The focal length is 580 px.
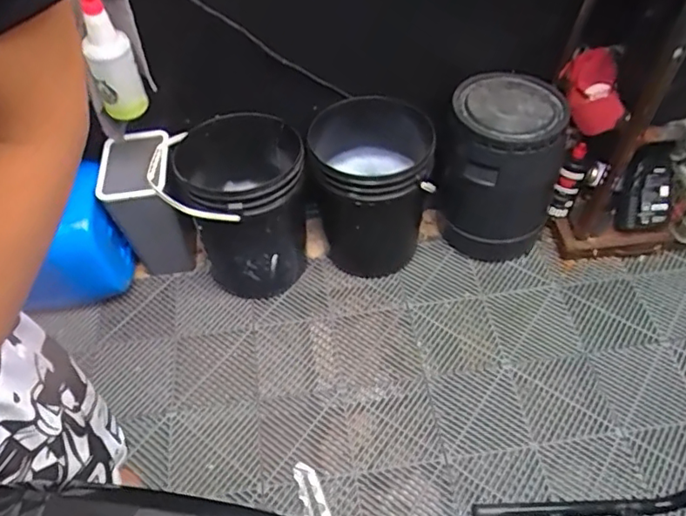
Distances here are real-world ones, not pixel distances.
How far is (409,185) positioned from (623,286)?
663 millimetres

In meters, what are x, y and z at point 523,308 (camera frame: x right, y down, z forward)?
(0.470, 0.132, 1.509)

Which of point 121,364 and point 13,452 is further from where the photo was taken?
point 121,364

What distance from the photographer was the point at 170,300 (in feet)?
5.023

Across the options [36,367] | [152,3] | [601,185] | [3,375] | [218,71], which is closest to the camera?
[3,375]

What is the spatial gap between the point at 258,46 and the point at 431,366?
0.833m

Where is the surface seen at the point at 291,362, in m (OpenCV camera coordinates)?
(-0.127, 0.256, 1.426)

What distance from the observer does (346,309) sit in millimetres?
1532

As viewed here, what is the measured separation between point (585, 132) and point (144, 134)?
3.489 ft

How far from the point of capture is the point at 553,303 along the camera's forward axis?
1.517 meters

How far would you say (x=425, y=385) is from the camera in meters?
1.382

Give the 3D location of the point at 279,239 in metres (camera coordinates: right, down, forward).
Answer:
(-0.153, -0.045, 1.388)

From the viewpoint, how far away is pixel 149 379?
55.11 inches

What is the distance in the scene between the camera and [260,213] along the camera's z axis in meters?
1.299

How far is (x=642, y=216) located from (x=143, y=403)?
1333 millimetres

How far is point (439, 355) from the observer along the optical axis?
4.709 ft

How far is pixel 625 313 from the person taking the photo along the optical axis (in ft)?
4.852

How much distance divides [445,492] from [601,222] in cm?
80.5

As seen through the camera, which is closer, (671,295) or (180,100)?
(180,100)

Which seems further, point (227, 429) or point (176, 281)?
point (176, 281)

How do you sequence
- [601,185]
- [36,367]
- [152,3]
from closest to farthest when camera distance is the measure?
1. [36,367]
2. [152,3]
3. [601,185]

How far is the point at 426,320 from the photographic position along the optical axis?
4.879 ft

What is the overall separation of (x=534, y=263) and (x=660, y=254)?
32.7cm
